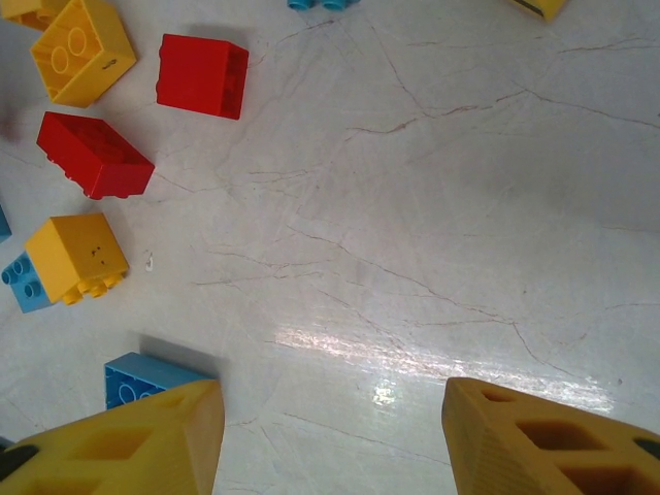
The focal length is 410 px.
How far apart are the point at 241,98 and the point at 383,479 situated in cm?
19.2

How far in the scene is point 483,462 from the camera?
71mm

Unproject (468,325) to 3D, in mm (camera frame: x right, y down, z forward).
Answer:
(58, 31, 164)

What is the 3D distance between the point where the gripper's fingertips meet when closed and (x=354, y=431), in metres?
0.115

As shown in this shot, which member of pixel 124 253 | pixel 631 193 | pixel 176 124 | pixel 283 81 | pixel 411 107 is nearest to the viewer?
pixel 631 193

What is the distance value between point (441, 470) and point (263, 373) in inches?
3.79

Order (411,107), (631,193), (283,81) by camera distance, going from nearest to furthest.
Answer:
(631,193) → (411,107) → (283,81)

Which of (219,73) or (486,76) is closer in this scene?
(486,76)

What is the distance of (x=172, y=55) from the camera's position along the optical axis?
185mm

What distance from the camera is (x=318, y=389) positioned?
0.199 metres

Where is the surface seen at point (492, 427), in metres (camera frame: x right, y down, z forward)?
(0.028, 0.030, 0.068)

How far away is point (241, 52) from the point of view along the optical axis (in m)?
0.181

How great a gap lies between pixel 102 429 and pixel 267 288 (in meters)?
0.133

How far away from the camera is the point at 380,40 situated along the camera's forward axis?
0.161 metres

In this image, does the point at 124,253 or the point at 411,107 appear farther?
the point at 124,253

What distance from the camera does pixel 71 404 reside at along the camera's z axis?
28.6 centimetres

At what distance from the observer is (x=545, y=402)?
76 millimetres

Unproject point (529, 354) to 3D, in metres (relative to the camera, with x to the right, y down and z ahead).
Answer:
(0.079, 0.041, 0.156)

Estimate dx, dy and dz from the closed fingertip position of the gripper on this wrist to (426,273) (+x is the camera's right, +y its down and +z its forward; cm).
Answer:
(4.1, -2.5, 7.5)

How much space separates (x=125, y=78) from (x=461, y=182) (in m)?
0.185

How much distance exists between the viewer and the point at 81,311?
0.870 feet

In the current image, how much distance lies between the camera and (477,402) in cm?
7.6

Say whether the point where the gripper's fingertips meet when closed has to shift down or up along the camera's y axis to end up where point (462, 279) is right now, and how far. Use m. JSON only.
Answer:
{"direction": "up", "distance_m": 0.023}

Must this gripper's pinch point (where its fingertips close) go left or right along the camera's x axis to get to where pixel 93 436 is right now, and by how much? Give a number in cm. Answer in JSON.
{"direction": "left", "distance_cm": 4.1}

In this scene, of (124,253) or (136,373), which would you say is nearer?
(136,373)

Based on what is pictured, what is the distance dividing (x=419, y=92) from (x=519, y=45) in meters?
0.037

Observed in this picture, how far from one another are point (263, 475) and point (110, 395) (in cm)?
9.9
